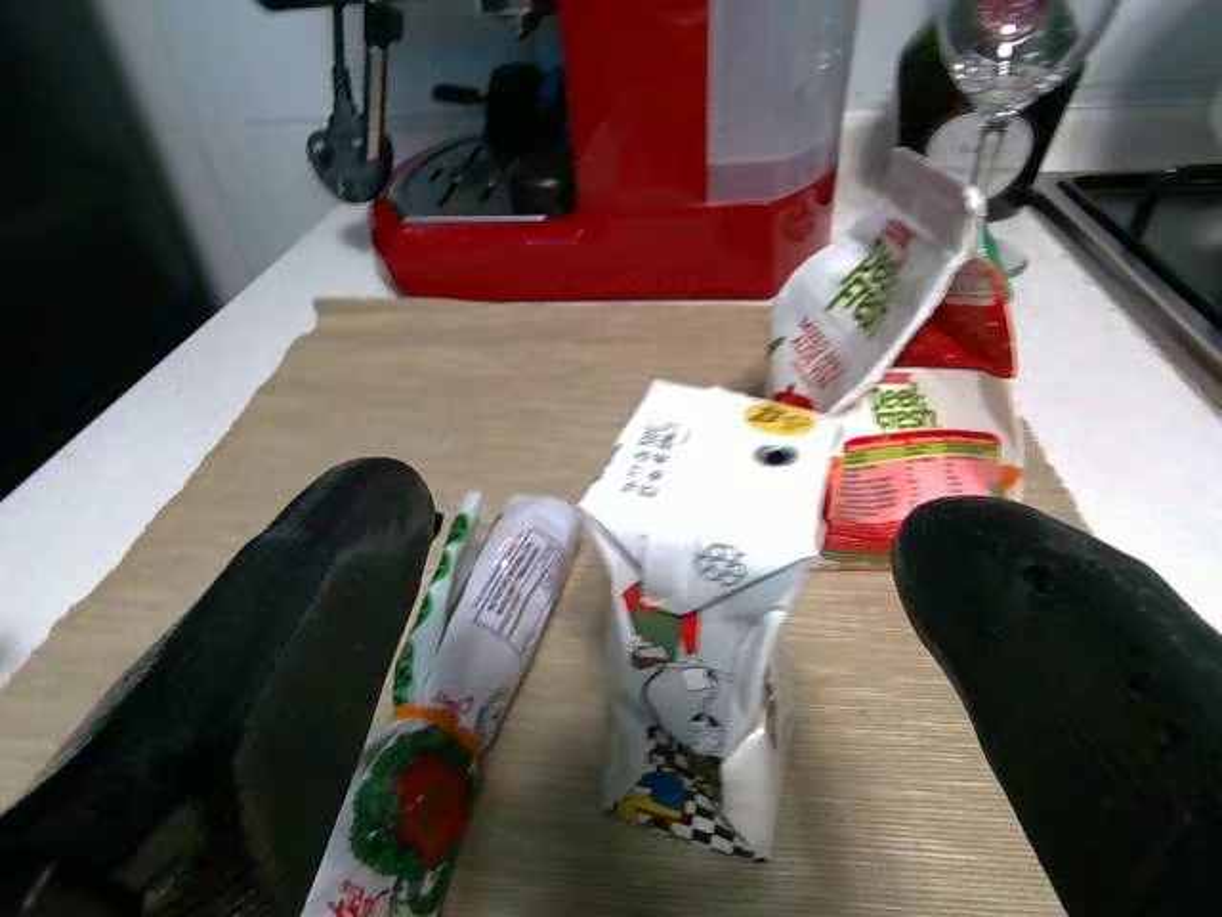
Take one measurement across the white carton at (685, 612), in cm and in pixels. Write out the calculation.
Physical span ≈ 9.9 cm
Edges: (652, 823), (721, 389)
Span in pixels = √((721 − 652)² + (823 − 389)²) = 439 px
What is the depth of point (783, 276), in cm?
40.1
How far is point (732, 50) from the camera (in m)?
0.337
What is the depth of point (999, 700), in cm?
8.2
